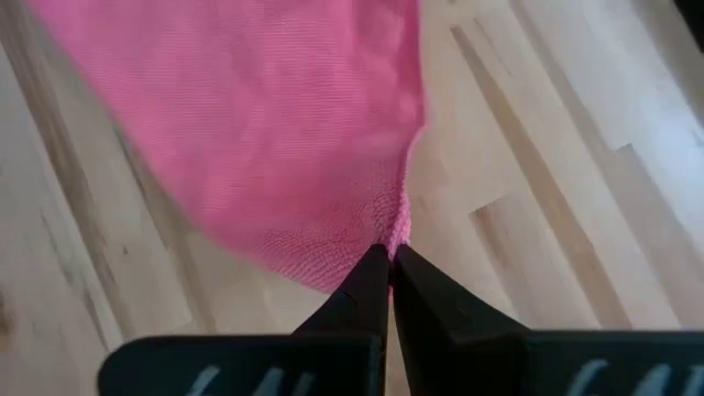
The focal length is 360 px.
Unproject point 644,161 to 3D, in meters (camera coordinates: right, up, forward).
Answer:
(0.183, 0.025, 0.225)

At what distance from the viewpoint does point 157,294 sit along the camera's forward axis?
0.216m

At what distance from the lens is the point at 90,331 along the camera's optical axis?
214 mm

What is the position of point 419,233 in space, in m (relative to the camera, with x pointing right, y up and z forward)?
(0.039, -0.021, 0.221)

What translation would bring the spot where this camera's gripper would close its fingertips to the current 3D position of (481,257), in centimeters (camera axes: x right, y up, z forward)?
(6.6, -1.8, 11.1)

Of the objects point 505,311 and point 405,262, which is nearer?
point 405,262

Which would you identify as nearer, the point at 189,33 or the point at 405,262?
the point at 405,262

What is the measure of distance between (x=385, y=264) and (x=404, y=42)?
181 mm

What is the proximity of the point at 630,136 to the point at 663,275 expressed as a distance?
8.9 centimetres

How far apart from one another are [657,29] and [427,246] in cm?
20.9

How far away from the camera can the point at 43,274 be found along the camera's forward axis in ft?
0.710

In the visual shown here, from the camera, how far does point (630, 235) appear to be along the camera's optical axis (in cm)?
22.2

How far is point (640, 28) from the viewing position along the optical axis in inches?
9.13

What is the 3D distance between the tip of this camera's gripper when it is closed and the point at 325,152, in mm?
123

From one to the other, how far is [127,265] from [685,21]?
390 mm

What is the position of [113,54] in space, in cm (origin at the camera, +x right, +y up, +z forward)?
(-15.4, 9.1, 22.2)

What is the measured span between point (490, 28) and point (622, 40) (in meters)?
0.087

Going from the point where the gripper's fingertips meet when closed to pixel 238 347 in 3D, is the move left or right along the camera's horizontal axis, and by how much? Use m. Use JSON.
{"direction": "left", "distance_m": 0.022}

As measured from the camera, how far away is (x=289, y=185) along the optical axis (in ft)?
0.705

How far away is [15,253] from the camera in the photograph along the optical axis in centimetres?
21.7

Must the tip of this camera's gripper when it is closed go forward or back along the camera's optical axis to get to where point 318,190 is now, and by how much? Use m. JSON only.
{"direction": "forward", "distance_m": 0.102}

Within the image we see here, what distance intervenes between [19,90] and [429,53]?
26.4cm

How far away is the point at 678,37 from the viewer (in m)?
0.231

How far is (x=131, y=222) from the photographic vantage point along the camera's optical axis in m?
0.220
